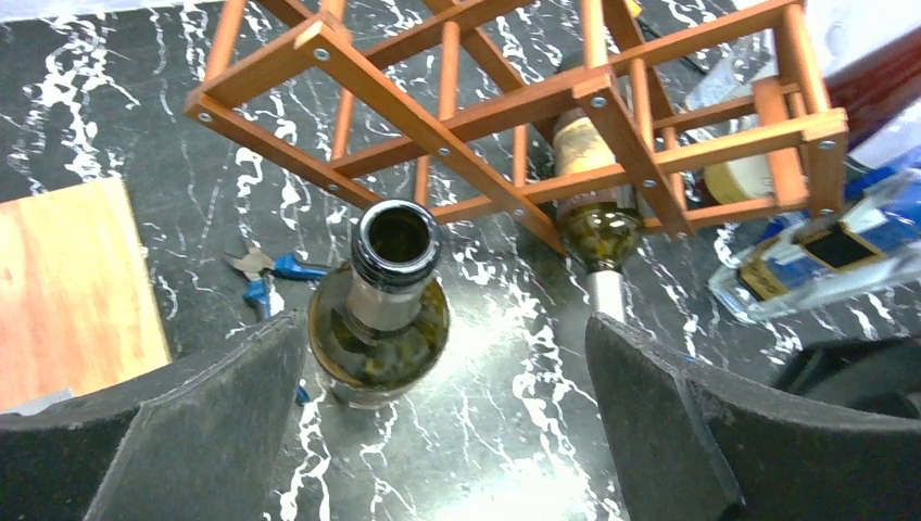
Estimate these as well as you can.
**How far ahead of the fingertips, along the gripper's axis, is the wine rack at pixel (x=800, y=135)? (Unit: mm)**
169 millimetres ahead.

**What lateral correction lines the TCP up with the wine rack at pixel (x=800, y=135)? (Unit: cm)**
Roughly 22.3 centimetres right for the wine rack at pixel (x=800, y=135).

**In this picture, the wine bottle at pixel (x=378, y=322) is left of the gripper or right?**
Left.

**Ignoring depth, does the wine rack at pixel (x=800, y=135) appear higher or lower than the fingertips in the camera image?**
In the camera image, the wine rack at pixel (x=800, y=135) appears higher than the fingertips.

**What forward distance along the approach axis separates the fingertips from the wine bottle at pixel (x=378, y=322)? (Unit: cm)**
2.2 centimetres along the approach axis.

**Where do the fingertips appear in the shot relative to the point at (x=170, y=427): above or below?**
The fingertips appear above the point at (x=170, y=427) in the shot.

